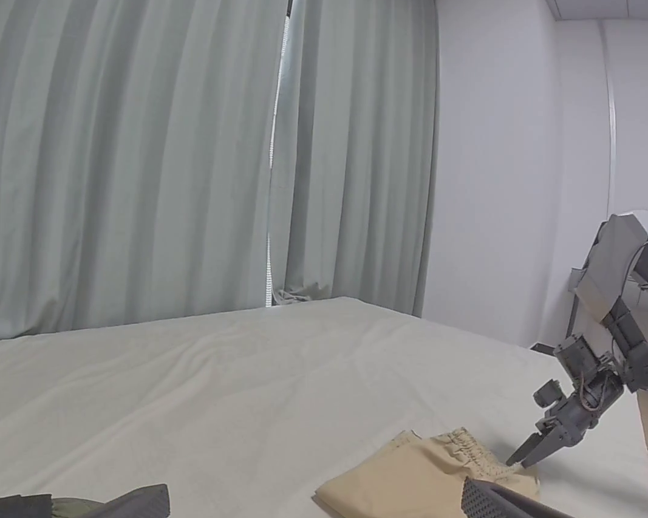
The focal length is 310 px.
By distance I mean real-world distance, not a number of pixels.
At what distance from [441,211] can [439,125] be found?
0.657 meters

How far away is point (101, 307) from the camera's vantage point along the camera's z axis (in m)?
0.988

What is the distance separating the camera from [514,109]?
1.979 m

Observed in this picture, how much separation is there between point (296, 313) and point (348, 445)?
93.2 cm

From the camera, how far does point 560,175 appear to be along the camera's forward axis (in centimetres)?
217.6

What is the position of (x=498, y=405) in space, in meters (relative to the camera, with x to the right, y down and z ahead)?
(0.405, 0.314, 0.613)

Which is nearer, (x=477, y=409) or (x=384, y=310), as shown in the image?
(x=477, y=409)

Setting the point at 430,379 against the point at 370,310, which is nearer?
the point at 430,379

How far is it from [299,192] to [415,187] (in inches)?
38.94

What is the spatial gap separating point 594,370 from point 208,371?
769mm

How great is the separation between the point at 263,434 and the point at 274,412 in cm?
7.5

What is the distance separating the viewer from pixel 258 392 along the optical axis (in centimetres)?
60.9

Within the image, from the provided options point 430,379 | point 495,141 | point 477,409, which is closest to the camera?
point 477,409

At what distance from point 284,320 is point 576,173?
8.301 ft

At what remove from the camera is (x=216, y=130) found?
1225 millimetres

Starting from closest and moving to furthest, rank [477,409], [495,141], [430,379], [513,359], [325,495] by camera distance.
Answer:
[325,495], [477,409], [430,379], [513,359], [495,141]

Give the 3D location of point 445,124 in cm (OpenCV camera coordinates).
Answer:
(89.0, -102.0, 225.7)

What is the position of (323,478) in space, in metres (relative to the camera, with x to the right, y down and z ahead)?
(0.002, 0.303, 0.369)

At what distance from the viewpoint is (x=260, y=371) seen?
0.718 m

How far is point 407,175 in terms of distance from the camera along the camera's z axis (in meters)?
2.139

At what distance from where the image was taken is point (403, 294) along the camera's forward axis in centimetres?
222.6

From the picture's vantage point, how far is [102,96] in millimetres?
938

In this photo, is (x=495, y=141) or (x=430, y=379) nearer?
(x=430, y=379)
